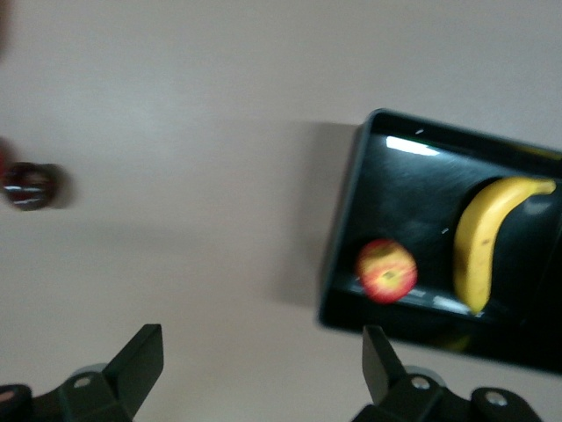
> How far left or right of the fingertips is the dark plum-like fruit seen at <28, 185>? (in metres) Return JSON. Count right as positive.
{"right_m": -0.298}
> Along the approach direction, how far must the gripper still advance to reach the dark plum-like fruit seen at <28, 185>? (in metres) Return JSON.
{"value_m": 0.249}
